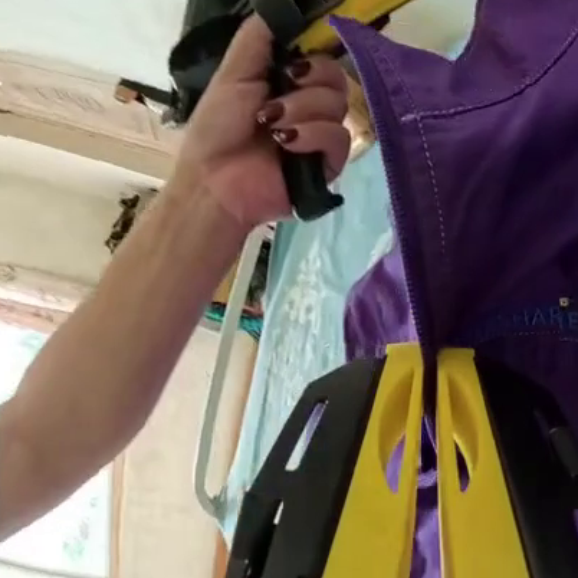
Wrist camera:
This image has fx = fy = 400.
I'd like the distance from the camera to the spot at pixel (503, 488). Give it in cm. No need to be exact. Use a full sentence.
From where the picture was taken, the spot at pixel (503, 488) is about 6 cm away.
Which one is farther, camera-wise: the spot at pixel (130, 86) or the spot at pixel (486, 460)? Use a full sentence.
Between the spot at pixel (130, 86) and the spot at pixel (486, 460), the greater distance from the camera belongs to the spot at pixel (130, 86).
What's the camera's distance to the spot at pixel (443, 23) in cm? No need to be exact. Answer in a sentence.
The distance from the camera to the spot at pixel (443, 23) comes out to 40 cm.
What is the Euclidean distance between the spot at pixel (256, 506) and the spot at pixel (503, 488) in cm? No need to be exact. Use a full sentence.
Between the spot at pixel (256, 506) and the spot at pixel (503, 488), the distance is 5 cm.
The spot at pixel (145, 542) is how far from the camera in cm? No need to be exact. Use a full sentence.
The spot at pixel (145, 542) has a depth from the camera of 233 cm.
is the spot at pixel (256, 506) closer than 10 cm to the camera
yep
